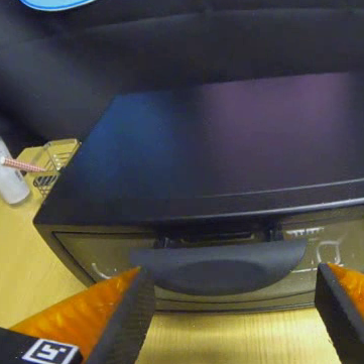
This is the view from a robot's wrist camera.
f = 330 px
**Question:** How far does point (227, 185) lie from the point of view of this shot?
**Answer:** Roughly 20.2 cm

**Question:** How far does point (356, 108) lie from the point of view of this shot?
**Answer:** Roughly 24.7 cm

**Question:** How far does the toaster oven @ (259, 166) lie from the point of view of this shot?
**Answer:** Roughly 21.0 cm

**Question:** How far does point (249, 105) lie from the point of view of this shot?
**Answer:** Roughly 28.7 cm

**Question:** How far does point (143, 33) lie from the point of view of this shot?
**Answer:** Roughly 67.1 cm

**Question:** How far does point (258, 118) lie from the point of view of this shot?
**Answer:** Roughly 26.5 cm

